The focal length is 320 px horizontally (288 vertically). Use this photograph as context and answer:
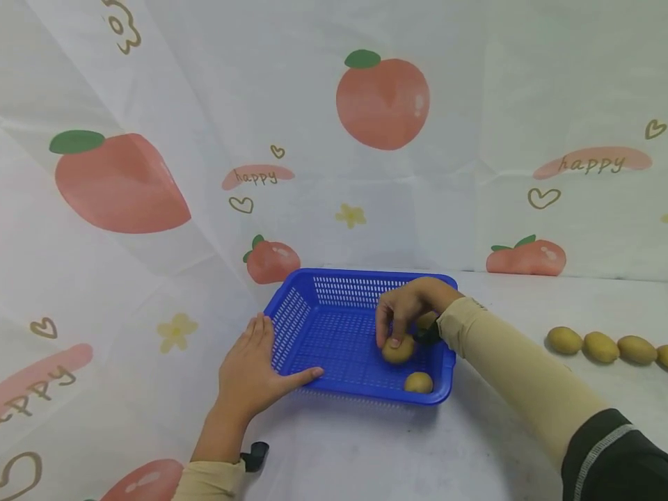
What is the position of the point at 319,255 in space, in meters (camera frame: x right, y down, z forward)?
(-0.036, 0.015, 0.839)

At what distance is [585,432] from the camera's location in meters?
0.272

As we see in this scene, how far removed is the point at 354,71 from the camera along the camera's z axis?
1.626ft

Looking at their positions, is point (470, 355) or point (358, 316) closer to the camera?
point (470, 355)

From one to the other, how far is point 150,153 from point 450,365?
1.714ft

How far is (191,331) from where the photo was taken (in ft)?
1.941

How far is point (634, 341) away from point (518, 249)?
252 millimetres

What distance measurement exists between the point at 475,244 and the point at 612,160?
27.9cm

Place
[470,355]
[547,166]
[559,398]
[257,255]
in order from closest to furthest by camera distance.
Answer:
[559,398], [470,355], [547,166], [257,255]

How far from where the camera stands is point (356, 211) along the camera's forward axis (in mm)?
695

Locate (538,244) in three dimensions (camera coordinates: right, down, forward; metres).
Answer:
(0.409, -0.014, 0.607)

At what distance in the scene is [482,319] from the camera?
409 millimetres

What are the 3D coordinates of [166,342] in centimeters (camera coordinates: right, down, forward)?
(-26.5, 16.3, 55.5)

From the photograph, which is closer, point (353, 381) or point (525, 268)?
point (353, 381)

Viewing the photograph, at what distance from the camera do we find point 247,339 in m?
0.558

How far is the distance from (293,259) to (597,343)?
0.656 metres

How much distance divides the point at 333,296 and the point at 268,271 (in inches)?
8.86

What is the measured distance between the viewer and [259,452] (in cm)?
49.3

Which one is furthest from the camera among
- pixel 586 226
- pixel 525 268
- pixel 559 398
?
pixel 525 268

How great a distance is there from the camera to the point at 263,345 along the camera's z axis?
1.762 feet

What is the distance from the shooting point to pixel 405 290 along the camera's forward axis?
0.515 m

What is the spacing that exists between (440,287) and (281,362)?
34.1 cm

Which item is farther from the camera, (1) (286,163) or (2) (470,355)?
(1) (286,163)
